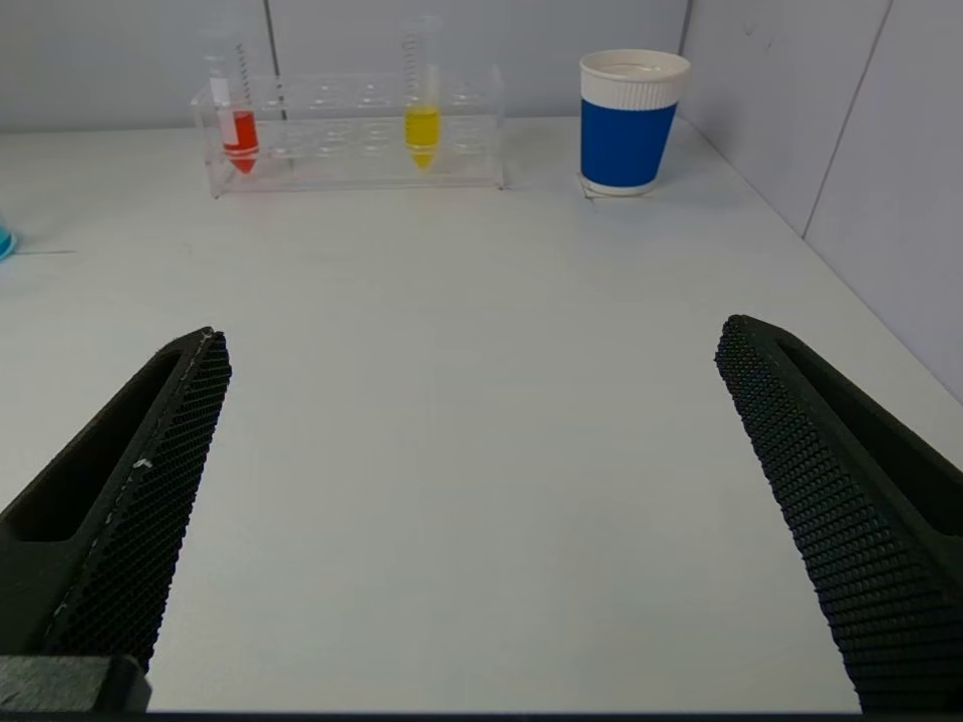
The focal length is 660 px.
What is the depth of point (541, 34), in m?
0.630
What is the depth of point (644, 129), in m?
0.463
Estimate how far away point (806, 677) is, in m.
0.210
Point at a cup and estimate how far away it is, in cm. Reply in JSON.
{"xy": [630, 78], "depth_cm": 44.0}
